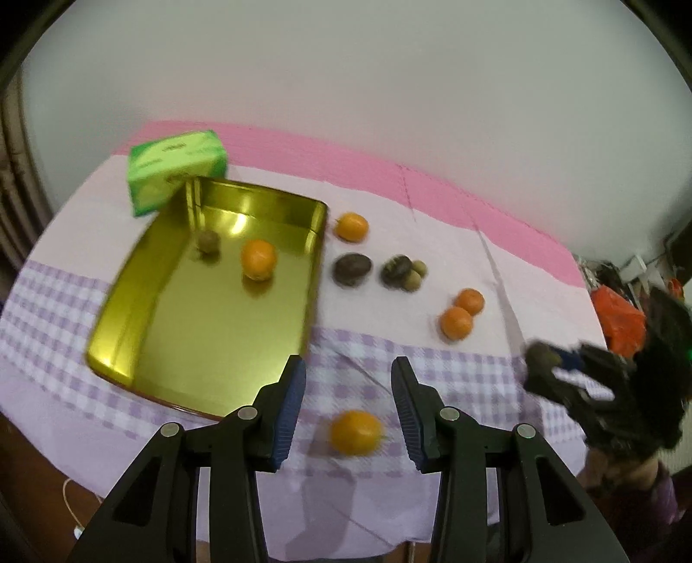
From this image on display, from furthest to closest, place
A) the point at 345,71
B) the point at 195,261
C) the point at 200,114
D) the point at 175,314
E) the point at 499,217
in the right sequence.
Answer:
the point at 499,217 > the point at 200,114 > the point at 345,71 > the point at 195,261 > the point at 175,314

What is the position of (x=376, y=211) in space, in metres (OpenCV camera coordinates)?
(0.044, -0.124, 0.388)

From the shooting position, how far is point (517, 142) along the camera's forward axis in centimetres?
41.6

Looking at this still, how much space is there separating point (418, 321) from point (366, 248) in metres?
0.113

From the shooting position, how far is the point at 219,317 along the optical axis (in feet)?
0.760

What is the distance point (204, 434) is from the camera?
74mm

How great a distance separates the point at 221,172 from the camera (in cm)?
28.3

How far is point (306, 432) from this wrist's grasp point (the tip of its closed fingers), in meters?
0.116

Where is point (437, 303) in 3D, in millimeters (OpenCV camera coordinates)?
(117, 13, 330)

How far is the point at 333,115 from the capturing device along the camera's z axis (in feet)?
1.387

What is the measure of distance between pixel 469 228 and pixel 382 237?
212mm

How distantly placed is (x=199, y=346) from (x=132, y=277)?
0.303 ft

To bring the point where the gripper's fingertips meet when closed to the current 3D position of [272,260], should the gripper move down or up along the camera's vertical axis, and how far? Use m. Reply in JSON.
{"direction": "up", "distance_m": 0.067}

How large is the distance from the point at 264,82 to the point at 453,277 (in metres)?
0.473

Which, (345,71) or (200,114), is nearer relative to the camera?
(345,71)

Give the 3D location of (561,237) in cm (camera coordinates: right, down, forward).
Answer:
(66.3, -17.2, 61.5)

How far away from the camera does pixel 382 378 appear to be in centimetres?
24.7

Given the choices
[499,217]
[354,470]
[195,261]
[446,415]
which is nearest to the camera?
[446,415]

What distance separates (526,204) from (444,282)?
434mm

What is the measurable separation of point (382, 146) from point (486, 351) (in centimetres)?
42.1

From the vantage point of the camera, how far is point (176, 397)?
0.181 m

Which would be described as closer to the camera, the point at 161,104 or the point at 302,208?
the point at 302,208

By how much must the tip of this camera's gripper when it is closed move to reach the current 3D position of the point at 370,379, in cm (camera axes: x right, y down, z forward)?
(2.3, 4.7, 11.3)

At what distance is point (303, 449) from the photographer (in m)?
0.193

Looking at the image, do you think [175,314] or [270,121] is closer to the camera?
[175,314]

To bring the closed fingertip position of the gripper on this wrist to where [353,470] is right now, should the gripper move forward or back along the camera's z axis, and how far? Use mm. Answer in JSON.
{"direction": "forward", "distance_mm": 62}

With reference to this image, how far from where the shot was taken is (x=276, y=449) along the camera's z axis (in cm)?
7.2
